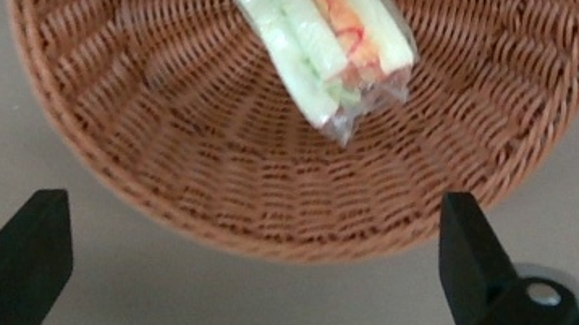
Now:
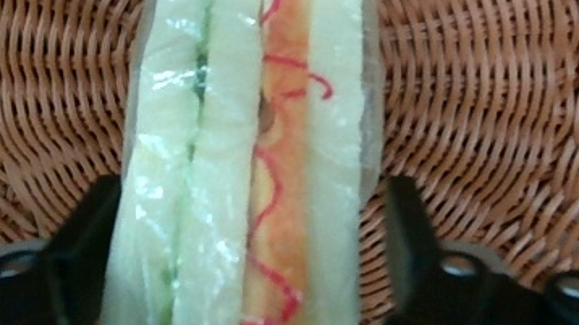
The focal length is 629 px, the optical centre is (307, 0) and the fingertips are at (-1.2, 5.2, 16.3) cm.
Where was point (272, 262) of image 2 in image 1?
[343, 25]
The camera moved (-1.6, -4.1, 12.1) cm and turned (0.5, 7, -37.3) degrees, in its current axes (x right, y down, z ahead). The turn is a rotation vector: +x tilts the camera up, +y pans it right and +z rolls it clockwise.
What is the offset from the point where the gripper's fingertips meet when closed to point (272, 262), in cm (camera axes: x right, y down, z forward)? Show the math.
Match in image 1: (343, 25)
Lens distortion: small
Without the rotation = (343, 25) rotated by (-0.5, -7, 37.3) degrees = (247, 23)
Shift in y = 23 - 262 = -239 px
Pixels from centre = 23 - 0 = 23 px
Depth = (focal length * move down - pixels from centre * move ahead) / shift = (629 * (-4.1) - 23 * 12.1) / (-239) = (-2578.9 - 278.3) / (-239) = -2857.2 / (-239) = 12.0 cm
Right of the camera = (x - centre x) * depth / focal length = (272 - 307) * 12.0 / 629 = -0.7 cm
Down from the camera = (y - centre y) * depth / focal length = (262 - 0) * 12.0 / 629 = 5.0 cm
From the fingertips = (right, down, depth) - fingertips = (-0.7, 5.0, 12.0) - (-1.2, 5.2, 16.3) = (0.5, -0.2, -4.3) cm
If I closed now, would that point be between the fingertips? maybe
